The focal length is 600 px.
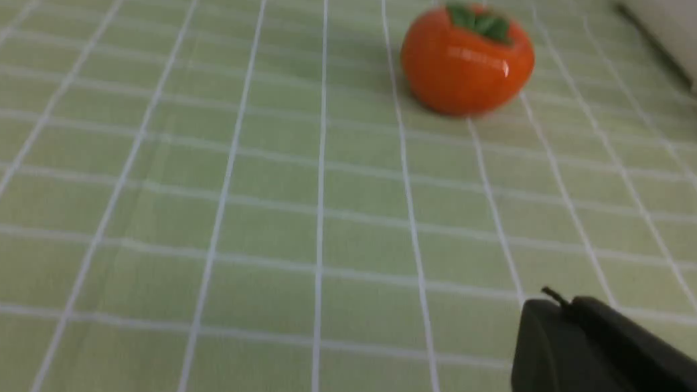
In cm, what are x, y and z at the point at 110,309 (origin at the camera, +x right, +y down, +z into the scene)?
(-9.1, 4.4, 23.0)

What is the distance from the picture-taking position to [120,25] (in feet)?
1.291

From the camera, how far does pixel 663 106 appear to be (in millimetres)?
495

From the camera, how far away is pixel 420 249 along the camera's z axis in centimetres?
30.4

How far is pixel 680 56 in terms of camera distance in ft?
1.645

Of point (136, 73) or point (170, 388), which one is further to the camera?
point (136, 73)

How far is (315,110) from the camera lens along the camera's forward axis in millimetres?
374

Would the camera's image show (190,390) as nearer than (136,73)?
Yes

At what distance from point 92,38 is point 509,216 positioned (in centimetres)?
27.5

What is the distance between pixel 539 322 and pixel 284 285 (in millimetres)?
171

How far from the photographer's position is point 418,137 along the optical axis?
1.241 ft

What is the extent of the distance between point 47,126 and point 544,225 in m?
0.269

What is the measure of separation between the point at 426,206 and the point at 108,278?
167mm

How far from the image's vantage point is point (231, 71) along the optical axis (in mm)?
385

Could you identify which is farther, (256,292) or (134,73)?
(134,73)

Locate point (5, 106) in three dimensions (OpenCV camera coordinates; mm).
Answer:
(-175, -46, 305)

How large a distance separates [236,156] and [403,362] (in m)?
0.141

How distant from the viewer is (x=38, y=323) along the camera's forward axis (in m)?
0.218

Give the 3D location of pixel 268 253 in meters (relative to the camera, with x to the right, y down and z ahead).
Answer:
(-0.037, 0.027, 0.276)

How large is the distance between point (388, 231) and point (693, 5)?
351mm

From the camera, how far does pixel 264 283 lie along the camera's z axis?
263 mm
